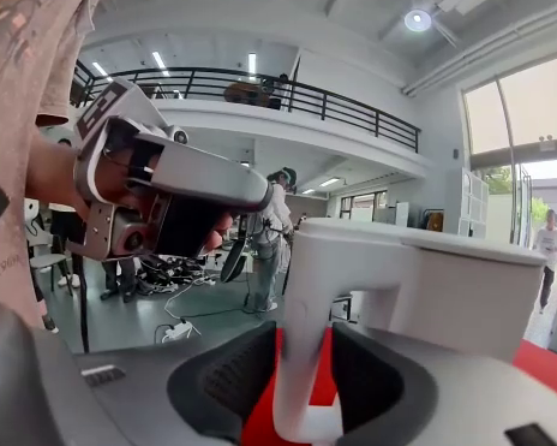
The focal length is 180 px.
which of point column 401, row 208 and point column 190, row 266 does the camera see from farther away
point column 401, row 208
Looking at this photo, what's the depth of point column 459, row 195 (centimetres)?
146
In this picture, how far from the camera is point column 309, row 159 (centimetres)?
375
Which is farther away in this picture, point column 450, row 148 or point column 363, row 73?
point column 363, row 73
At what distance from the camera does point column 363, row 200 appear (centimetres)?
505
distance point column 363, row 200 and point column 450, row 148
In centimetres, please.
289
